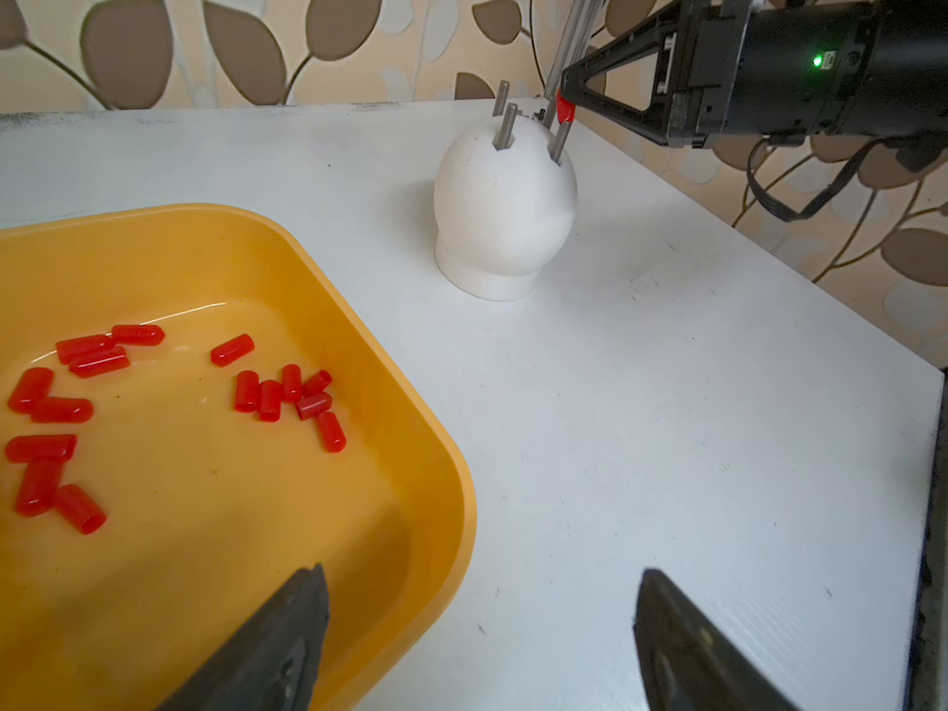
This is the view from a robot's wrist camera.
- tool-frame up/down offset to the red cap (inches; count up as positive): 4
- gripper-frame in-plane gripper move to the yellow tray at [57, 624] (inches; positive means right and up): [-7, -3]
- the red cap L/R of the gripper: right
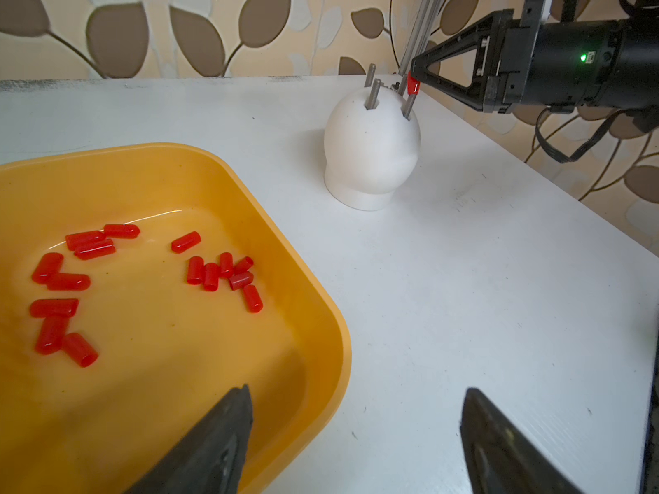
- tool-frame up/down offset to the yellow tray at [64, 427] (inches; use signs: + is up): -3
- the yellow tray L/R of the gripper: left
